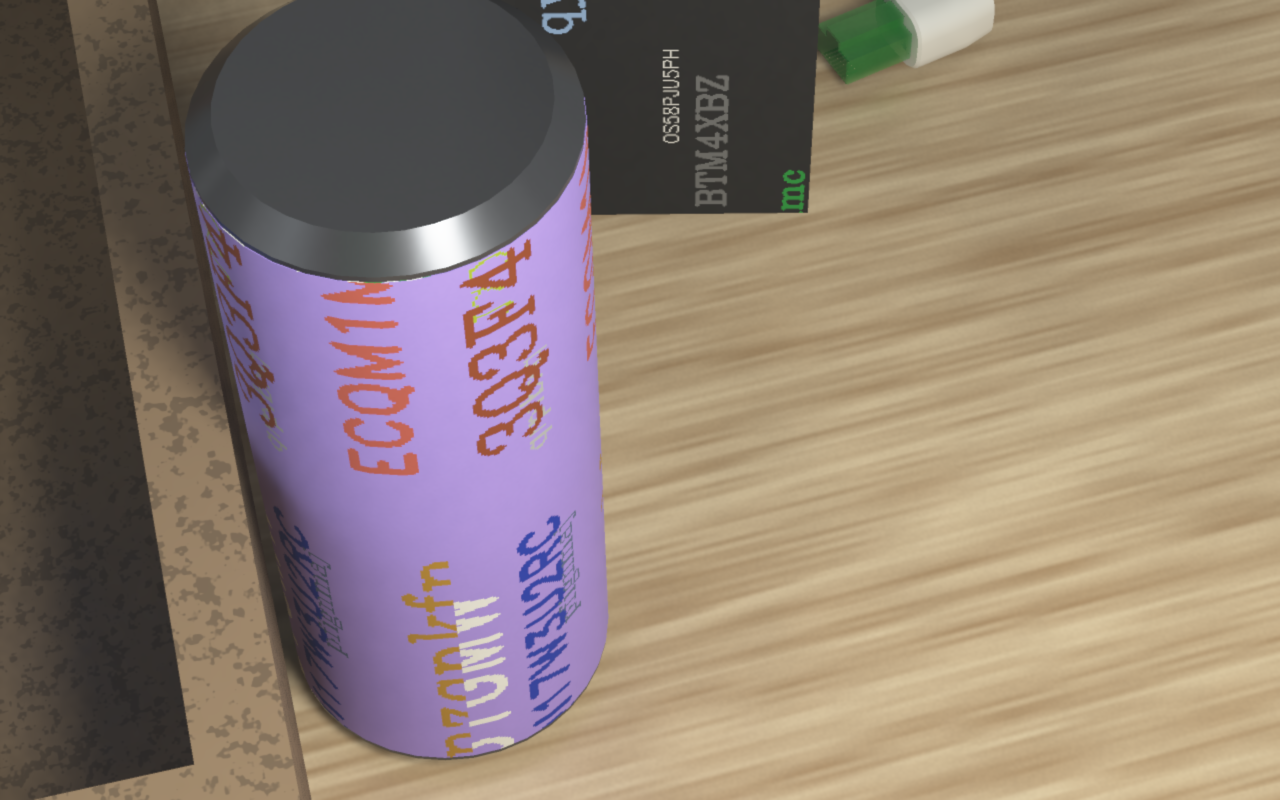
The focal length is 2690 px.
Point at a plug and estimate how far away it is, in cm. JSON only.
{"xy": [901, 34], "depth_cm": 52.7}
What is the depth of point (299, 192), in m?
0.342
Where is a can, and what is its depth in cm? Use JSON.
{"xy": [415, 356], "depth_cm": 35.3}
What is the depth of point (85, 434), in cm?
48.2
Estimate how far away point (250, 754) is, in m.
0.361
